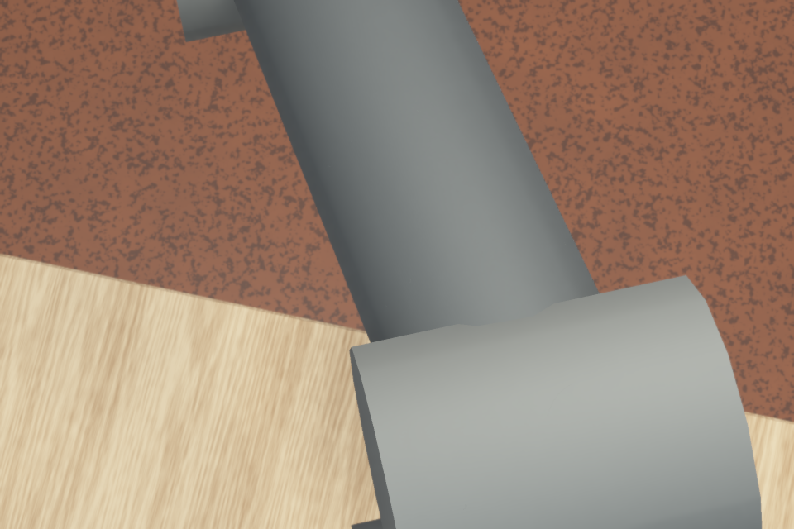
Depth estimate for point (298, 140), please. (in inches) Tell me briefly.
Looks like 25.6 in.
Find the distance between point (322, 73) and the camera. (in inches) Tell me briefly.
Roughly 25.2 in.
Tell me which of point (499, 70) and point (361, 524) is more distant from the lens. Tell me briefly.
I'd go with point (499, 70).
